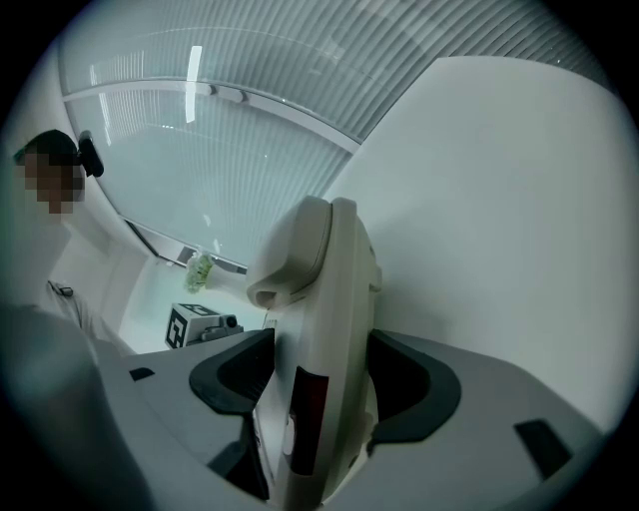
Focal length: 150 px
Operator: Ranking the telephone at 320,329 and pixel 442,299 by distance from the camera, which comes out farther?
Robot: pixel 442,299
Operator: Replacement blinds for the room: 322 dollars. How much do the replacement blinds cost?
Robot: 322 dollars
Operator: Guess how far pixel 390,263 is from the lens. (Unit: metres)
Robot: 0.153m
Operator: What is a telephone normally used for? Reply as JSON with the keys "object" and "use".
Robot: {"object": "telephone", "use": "talking to people who are somewhere else"}
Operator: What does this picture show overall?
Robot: A fisheye view from a gripper shows its jaws around a white device that looks like a desk telephone, with a person in a dark cap at the left and slatted blinds behind.
